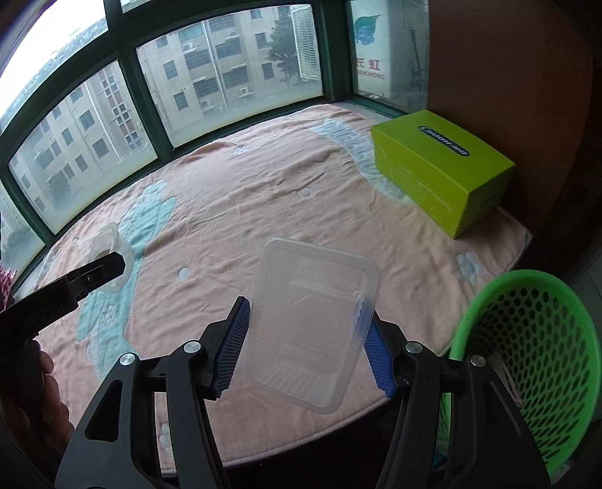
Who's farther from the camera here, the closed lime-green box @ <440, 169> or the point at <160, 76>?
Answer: point at <160, 76>
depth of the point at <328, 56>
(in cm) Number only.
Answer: 58.9
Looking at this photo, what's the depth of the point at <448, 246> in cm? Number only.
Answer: 26.7
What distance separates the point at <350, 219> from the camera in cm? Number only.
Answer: 32.7
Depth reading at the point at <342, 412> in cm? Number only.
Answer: 17.2
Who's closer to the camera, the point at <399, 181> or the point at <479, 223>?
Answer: point at <479, 223>
